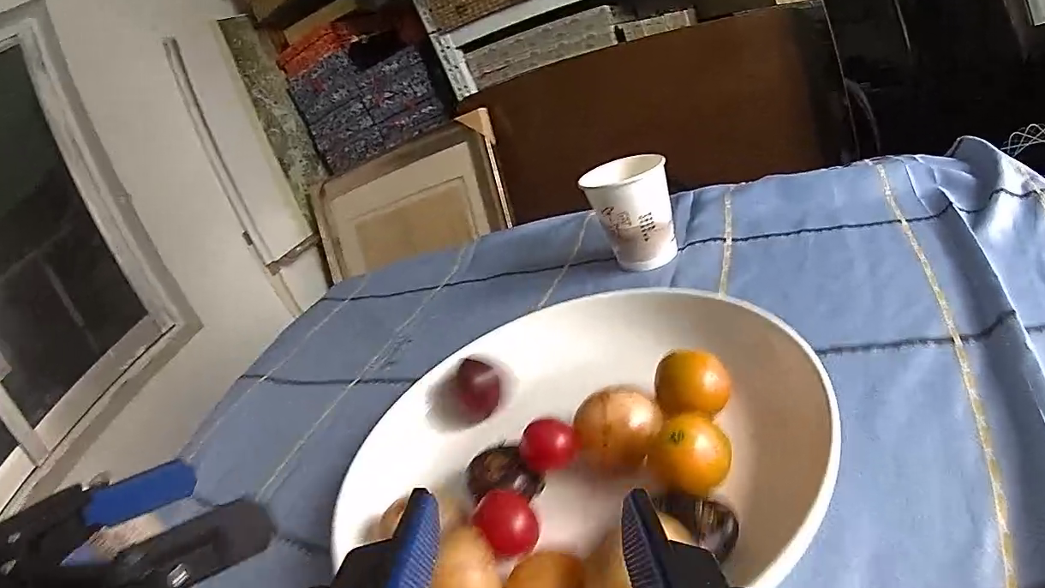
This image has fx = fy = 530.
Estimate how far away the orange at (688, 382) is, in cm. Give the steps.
Physical size: about 3.8 cm
Opposite edges: (654, 382), (730, 383)
Apparent size = sqrt((730 - 654)^2 + (383 - 382)^2) = 76 px
Distance = focal length * physical size / apparent size = 530 * 3.8 / 76 = 26.5 cm
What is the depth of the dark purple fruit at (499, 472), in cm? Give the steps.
Physical size: about 3.5 cm
Opposite edges: (466, 473), (533, 472)
Apparent size = sqrt((533 - 466)^2 + (473 - 472)^2) = 67 px
Distance = focal length * physical size / apparent size = 530 * 3.5 / 67 = 27.7 cm
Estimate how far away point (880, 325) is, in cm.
27.4
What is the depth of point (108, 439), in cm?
101.5
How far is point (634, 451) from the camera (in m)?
0.245
